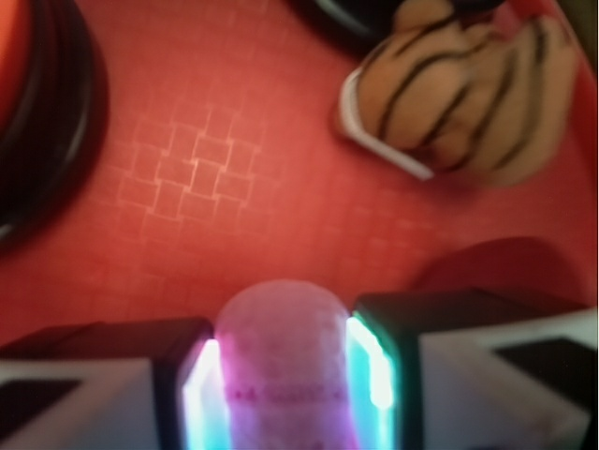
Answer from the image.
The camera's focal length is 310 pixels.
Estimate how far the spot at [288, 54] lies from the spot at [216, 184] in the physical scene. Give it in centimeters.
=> They're about 4.7 cm apart.
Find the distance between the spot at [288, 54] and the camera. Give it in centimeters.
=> The spot at [288, 54] sits about 9.5 cm away.
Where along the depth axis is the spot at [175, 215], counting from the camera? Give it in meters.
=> It's 0.087 m away.
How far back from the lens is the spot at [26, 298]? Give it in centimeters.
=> Around 7.9 cm.
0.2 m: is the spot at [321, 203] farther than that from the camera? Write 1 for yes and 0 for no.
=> 0
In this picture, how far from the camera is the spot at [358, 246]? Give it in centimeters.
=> Estimated at 9.7 cm.
